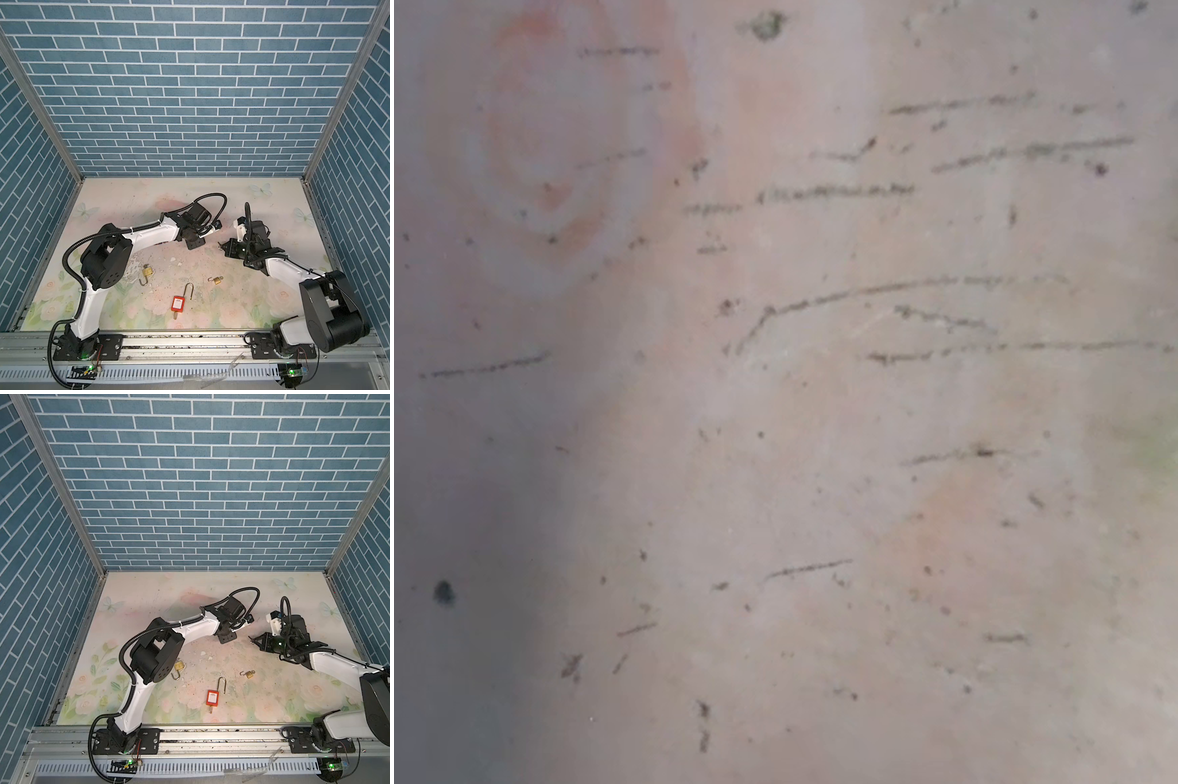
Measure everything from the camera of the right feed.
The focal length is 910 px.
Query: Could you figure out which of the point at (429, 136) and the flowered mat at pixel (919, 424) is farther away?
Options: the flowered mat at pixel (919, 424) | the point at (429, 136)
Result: the point at (429, 136)
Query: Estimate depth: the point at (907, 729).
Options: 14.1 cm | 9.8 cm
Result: 9.8 cm
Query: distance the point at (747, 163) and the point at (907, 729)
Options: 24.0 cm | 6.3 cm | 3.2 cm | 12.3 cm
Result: 6.3 cm
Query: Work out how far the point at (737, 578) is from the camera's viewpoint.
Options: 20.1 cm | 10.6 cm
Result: 10.6 cm
